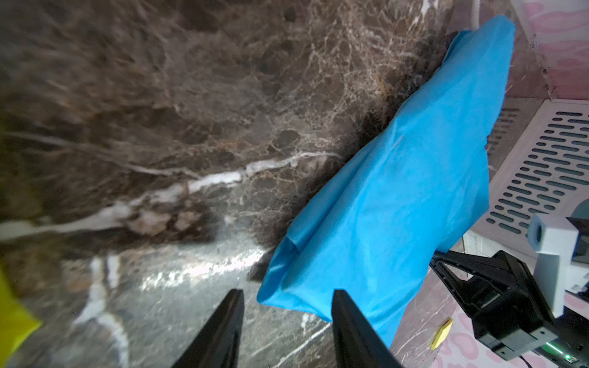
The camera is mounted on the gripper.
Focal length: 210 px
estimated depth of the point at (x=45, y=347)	8.0 cm
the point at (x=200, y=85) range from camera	7.9 cm
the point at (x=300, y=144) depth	11.2 cm
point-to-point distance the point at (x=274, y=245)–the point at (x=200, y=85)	8.9 cm
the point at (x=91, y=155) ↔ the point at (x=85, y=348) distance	8.0 cm
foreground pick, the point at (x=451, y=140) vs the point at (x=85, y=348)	The point at (x=85, y=348)
